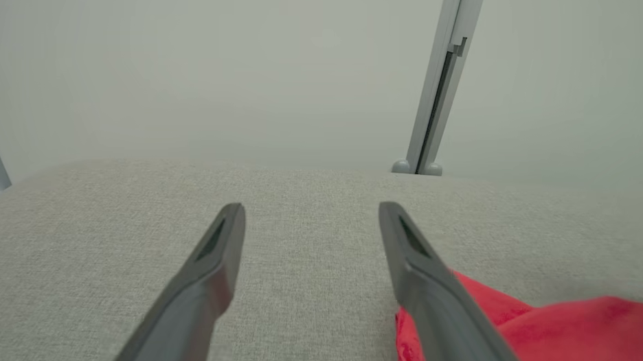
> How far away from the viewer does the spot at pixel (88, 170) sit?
15.2 inches.
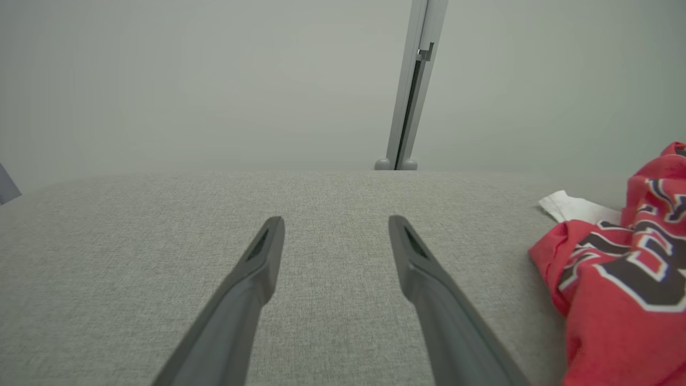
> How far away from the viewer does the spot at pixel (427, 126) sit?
25.2 inches.
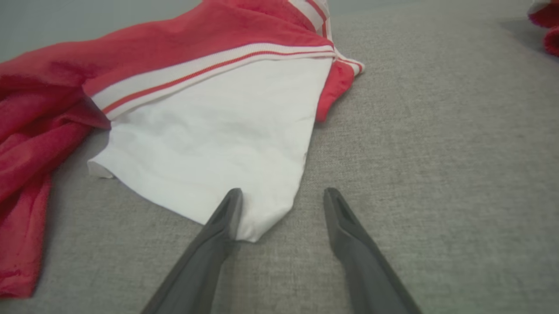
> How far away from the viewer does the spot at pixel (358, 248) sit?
2.9 inches.
